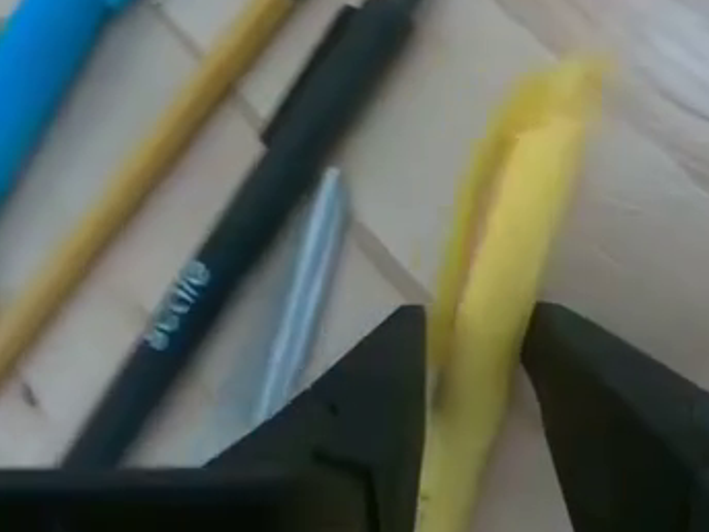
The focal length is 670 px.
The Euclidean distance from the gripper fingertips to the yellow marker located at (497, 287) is 9 millimetres.
